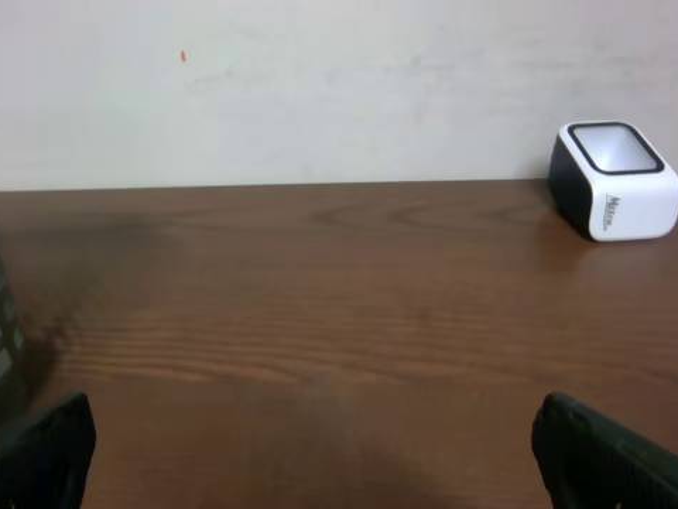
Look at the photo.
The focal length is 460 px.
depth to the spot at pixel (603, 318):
37 cm.
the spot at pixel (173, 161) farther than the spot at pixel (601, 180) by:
13 cm.
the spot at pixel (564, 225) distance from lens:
50 cm.
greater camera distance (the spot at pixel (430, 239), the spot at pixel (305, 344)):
The spot at pixel (430, 239).
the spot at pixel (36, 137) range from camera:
55 cm.
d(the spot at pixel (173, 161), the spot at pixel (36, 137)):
17 cm.
